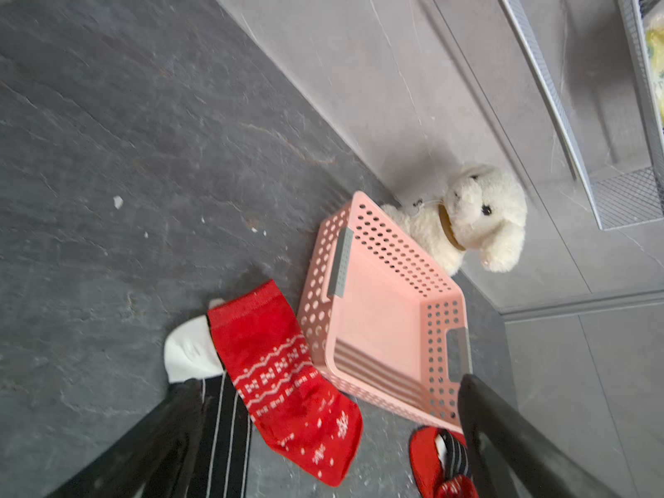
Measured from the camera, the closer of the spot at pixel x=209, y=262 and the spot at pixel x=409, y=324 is the spot at pixel x=209, y=262.
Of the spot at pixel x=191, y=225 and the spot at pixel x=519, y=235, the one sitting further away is the spot at pixel x=519, y=235.
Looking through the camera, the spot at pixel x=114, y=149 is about 0.250 m away.
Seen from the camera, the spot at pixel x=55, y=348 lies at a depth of 0.192 m.
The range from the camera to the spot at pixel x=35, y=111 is 0.219 m.
